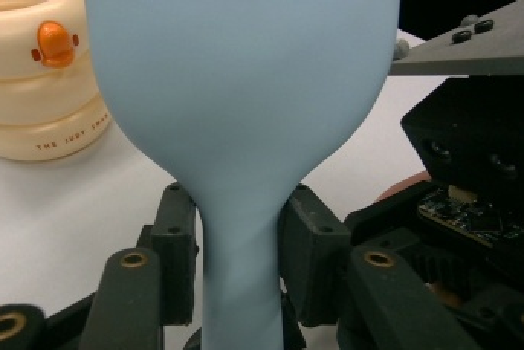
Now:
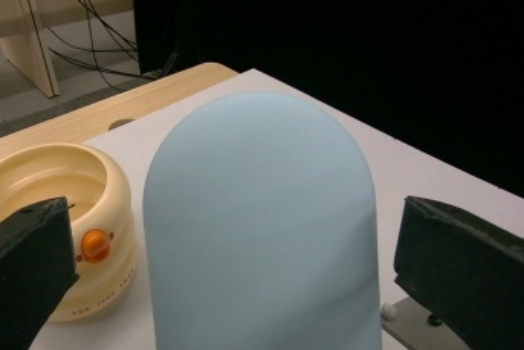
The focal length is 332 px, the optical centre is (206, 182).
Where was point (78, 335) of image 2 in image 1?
[46, 177]
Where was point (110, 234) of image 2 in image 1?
[74, 37]
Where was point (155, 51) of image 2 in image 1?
out of view
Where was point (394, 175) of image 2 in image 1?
hidden
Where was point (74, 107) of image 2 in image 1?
hidden
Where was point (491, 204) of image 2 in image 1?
hidden
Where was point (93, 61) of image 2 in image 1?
out of view
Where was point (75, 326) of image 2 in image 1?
[43, 169]
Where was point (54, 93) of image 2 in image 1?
hidden
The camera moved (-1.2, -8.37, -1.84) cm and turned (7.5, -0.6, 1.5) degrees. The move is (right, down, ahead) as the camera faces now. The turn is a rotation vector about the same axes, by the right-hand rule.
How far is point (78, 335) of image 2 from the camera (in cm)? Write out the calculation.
Match in image 1: (46, 177)
Lens distortion: small
Without the rotation = (46, 177) rotated by (-7.5, 0.6, -1.5) degrees = (50, 225)
Shift in y = 225 − 335 = -110 px
Pixels from centre = 225 − 182 = 43 px
Depth = (focal length × move down − pixels from centre × move ahead) ÷ shift = (332 × (-8.37) − 43 × (-1.84)) ÷ (-110) = (-2778.84 − (-79.12)) ÷ (-110) = -2699.72 ÷ (-110) = 24.5 cm
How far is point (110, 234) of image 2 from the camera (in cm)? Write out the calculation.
Match in image 1: (74, 37)
Lens distortion: small
Without the rotation = (74, 37) rotated by (-7.5, 0.6, -1.5) degrees = (81, 90)
Shift in y = 90 − 234 = -144 px
Pixels from centre = 90 − 182 = -92 px
Depth = (focal length × move down − pixels from centre × move ahead) ÷ shift = (332 × (-8.37) − (-92) × (-1.84)) ÷ (-144) = (-2778.84 − 169.28) ÷ (-144) = -2948.12 ÷ (-144) = 20.5 cm
